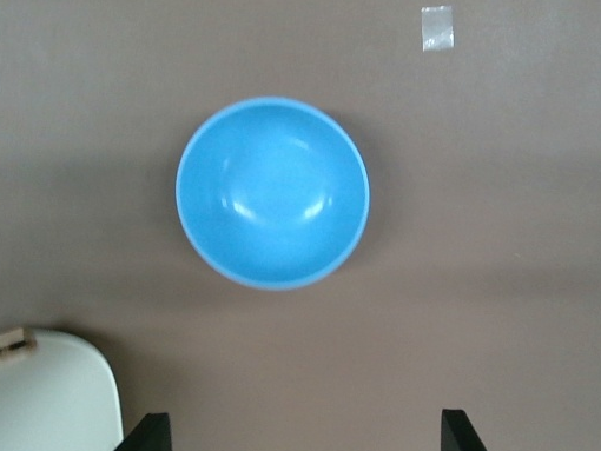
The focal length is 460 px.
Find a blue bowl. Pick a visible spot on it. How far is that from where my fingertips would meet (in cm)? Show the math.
Where the fingertips would meet: pixel (308, 420), depth ≈ 16.4 cm
Blue bowl: pixel (275, 190), depth ≈ 36.6 cm
Ahead = object depth - fingertip depth = 36.6 - 16.4 = 20.2 cm
Right of the fingertips ≈ -3.9 cm
Down from the fingertips ≈ -10.8 cm
Distance = √(ahead² + right² + down²) = √(20.2² + (-3.9)² + (-10.8)²) = 23.2 cm
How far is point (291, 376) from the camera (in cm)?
42.1
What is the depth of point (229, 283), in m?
0.392
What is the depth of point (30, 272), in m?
0.377
